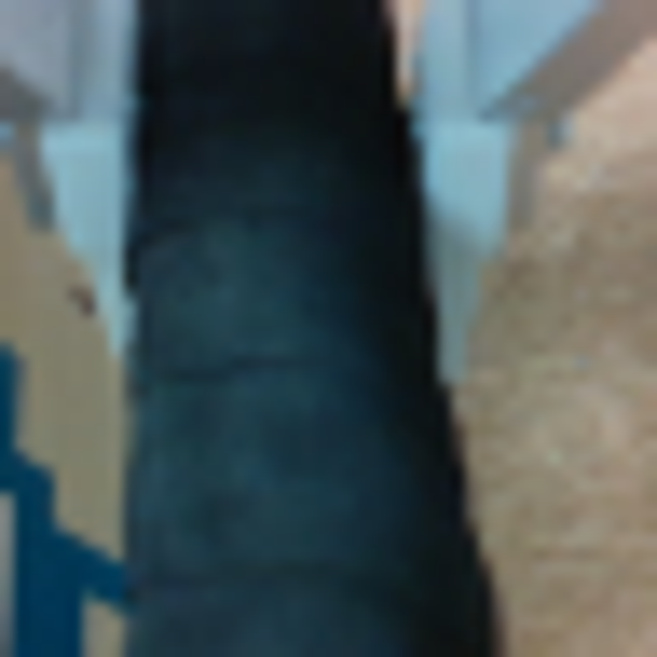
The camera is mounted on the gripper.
Estimate the distance from the camera to the surface at (403, 581). 128mm
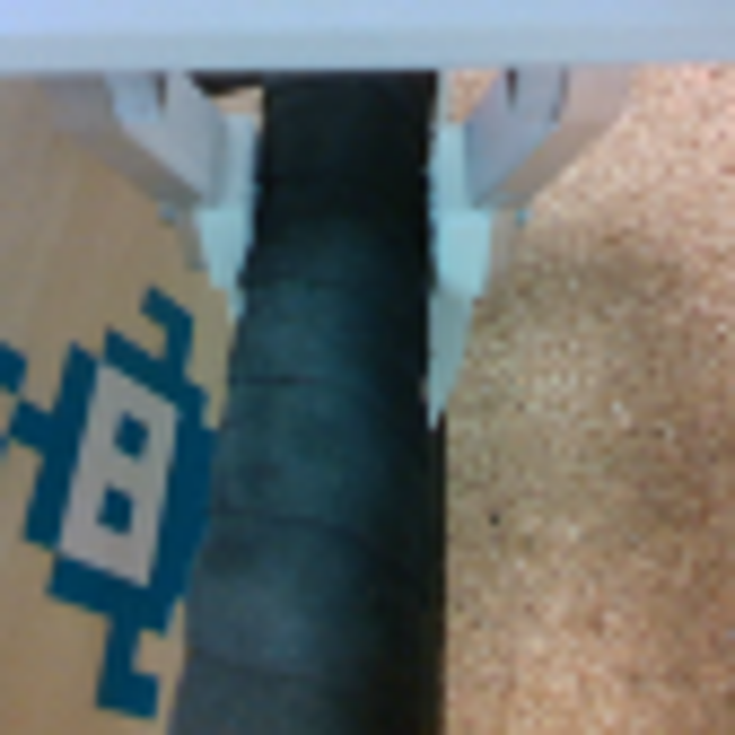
Estimate the distance from the camera to the surface at (310, 249). 139mm
